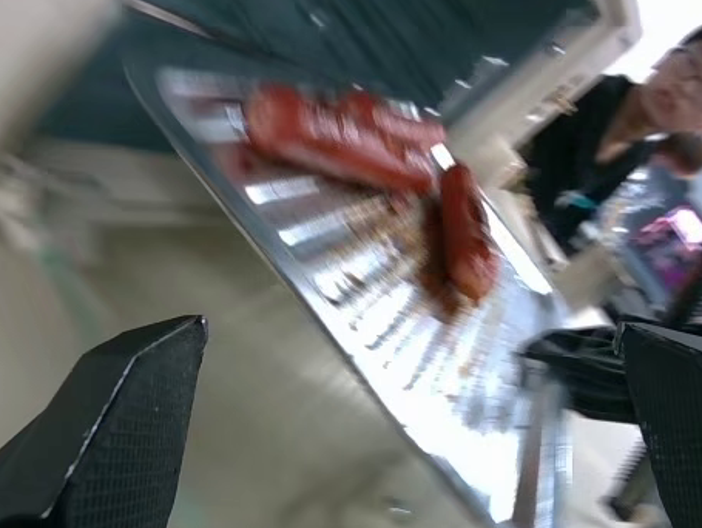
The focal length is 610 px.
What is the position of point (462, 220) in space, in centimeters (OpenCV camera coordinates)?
(5.0, -2.0, 27.6)

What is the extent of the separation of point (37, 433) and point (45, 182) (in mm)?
151

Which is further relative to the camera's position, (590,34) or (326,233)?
(590,34)

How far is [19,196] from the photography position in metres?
0.18

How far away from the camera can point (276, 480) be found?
0.688 ft

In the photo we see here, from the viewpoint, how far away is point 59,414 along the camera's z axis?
2.63 inches

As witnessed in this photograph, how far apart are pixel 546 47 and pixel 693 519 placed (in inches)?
14.88

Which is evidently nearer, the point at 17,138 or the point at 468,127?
the point at 17,138

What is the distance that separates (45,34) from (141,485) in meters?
0.12

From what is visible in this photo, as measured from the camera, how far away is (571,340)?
256mm

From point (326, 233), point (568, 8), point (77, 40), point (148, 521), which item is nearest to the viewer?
point (148, 521)

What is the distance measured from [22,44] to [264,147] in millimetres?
73

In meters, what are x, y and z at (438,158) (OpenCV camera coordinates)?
(0.047, -0.056, 0.329)

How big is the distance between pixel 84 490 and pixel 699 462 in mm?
74

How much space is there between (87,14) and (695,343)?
14.2 cm

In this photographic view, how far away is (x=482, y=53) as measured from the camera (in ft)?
1.38

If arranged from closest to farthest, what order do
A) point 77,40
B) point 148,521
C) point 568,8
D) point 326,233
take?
1. point 148,521
2. point 77,40
3. point 326,233
4. point 568,8

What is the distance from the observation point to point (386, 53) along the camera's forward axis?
16.97 inches

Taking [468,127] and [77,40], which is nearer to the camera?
[77,40]

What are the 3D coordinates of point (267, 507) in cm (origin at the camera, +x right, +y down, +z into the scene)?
(-2.8, 8.2, 20.0)

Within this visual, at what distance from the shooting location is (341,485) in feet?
0.75

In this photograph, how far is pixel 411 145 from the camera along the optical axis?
0.28 metres

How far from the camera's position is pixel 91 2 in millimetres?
141
